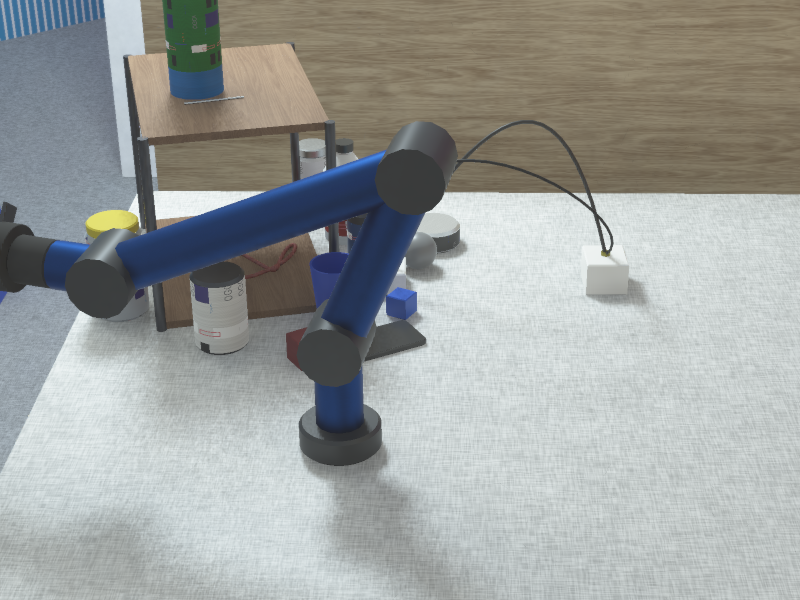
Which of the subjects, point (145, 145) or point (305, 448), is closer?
point (305, 448)

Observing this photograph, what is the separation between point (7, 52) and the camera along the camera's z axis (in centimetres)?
532.5

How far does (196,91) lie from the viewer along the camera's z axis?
79.30 inches

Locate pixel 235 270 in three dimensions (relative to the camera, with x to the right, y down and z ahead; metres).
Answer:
(-0.222, -0.040, 1.943)

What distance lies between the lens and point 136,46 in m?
4.078

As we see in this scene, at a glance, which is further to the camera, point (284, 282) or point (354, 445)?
point (284, 282)

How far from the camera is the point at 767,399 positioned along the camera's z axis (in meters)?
1.848

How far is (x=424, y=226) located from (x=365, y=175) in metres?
0.681

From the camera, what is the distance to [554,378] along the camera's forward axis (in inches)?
74.75

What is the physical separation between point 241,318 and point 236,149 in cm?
75.5

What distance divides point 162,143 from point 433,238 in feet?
1.619

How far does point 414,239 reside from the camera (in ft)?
7.068

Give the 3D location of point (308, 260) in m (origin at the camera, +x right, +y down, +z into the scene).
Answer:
(-0.139, -0.060, 2.190)

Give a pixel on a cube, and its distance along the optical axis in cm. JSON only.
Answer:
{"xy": [401, 303], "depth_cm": 203.3}

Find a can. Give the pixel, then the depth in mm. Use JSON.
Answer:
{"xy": [219, 308], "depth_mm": 1924}

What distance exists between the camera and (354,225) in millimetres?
2159

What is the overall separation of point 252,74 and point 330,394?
24.37 inches

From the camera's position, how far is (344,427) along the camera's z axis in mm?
1721

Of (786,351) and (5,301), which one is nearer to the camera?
(786,351)
